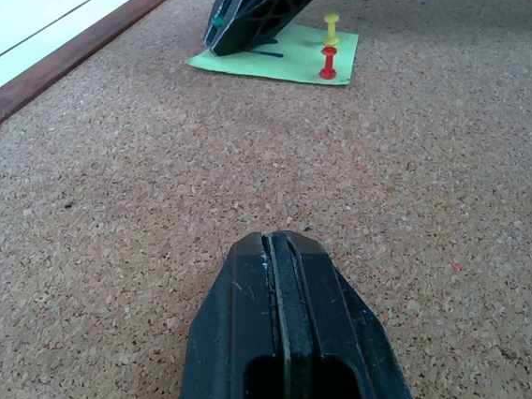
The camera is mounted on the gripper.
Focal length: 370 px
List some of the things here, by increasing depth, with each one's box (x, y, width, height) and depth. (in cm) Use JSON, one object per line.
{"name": "red push pin", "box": [319, 46, 18, 34], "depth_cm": 16.3}
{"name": "green sticky note", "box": [186, 23, 172, 62], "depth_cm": 17.7}
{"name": "yellow push pin", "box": [323, 13, 16, 34], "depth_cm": 18.4}

